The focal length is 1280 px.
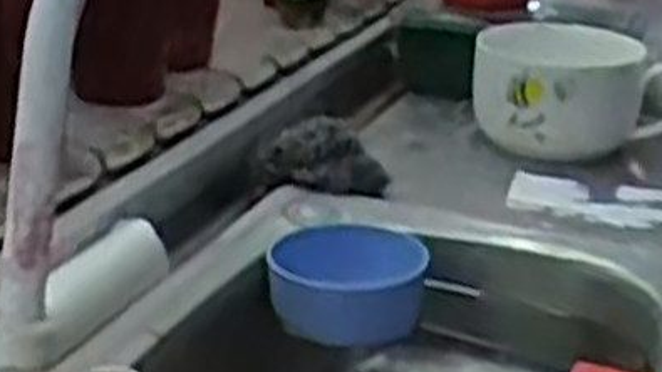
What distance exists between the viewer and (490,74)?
104.9 centimetres

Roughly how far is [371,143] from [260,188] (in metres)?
0.186

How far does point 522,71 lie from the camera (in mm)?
1022

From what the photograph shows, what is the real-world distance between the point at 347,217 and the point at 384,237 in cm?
3.9

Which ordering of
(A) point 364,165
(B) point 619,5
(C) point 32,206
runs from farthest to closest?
(B) point 619,5 > (A) point 364,165 > (C) point 32,206

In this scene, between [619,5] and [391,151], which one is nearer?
[391,151]

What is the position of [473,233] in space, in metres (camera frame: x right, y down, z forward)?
(0.106, 0.035, 0.943)

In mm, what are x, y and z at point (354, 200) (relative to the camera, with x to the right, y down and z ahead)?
(18, 11, 968)

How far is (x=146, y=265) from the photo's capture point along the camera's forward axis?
80.6cm

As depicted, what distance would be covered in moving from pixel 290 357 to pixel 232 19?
1.183 feet

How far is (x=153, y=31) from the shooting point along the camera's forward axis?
1.071 metres

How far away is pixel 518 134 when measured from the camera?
1.084 metres

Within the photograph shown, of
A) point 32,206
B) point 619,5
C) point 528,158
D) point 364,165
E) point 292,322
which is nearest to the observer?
point 32,206

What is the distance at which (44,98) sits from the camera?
0.556 m

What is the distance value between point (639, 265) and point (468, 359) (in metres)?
0.139

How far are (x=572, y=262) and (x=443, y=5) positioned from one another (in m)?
0.429

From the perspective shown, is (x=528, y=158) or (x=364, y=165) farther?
(x=528, y=158)

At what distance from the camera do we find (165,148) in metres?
1.015

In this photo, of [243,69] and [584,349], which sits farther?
[243,69]

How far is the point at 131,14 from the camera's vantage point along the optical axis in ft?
3.393

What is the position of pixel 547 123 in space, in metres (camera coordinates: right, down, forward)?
(0.182, -0.053, 1.066)

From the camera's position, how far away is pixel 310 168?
3.199 feet

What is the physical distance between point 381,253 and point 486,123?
24.5 cm
